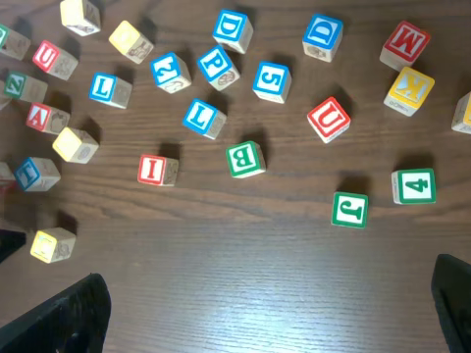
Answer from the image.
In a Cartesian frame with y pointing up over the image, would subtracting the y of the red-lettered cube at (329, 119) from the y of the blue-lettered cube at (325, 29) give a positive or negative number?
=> Positive
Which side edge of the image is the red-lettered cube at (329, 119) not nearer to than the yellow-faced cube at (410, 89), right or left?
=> Right
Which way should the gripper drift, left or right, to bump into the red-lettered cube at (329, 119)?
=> Right
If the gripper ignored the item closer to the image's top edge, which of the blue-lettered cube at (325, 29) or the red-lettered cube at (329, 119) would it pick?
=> The red-lettered cube
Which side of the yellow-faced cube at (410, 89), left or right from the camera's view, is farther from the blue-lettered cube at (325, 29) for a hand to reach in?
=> Right
